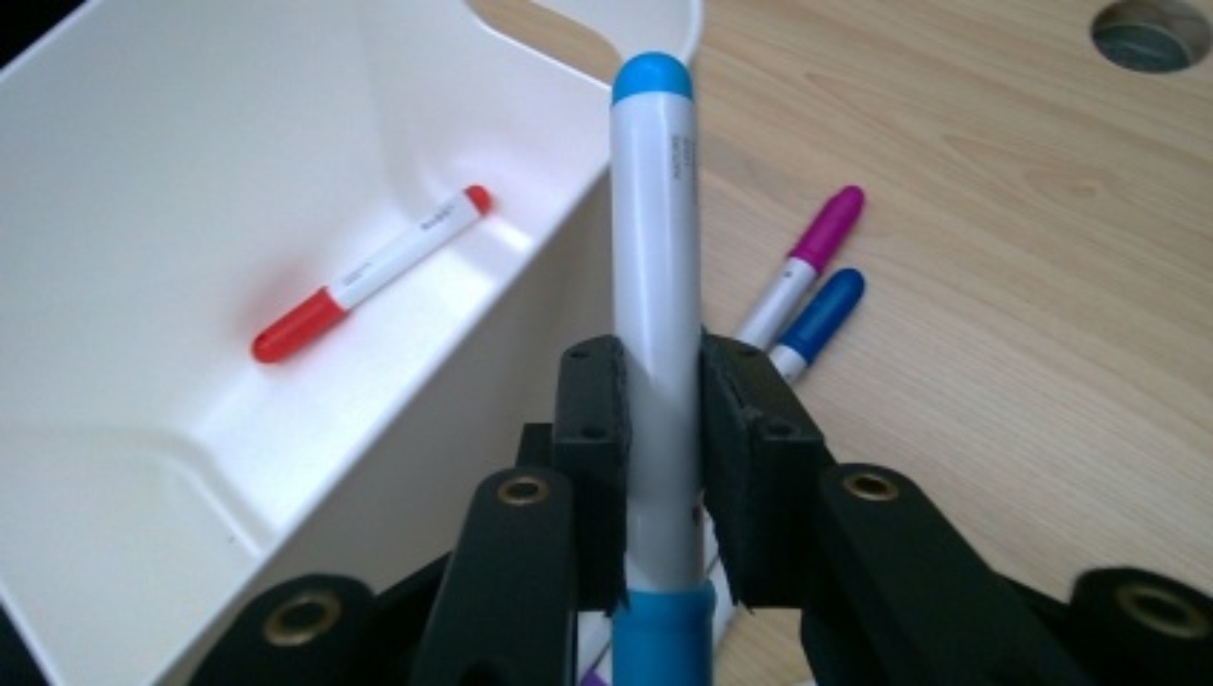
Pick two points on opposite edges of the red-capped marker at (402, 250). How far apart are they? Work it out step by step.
Physical size ≈ 13.3 cm
Edges: (255, 359), (485, 189)
Size in the image = √((485 − 255)² + (359 − 189)²) = 286 px
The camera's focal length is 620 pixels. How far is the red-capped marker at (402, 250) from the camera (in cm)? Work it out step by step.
Distance from the camera = focal length × physical size ÷ size in the image = 620 × 13.3 ÷ 286 = 28.8 cm
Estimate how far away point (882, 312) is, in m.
0.266
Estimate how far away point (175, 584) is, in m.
0.241
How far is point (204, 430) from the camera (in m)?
0.285
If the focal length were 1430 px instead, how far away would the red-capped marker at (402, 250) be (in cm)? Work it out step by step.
Distance from the camera = focal length × physical size ÷ size in the image = 1430 × 13.3 ÷ 286 = 66.5 cm
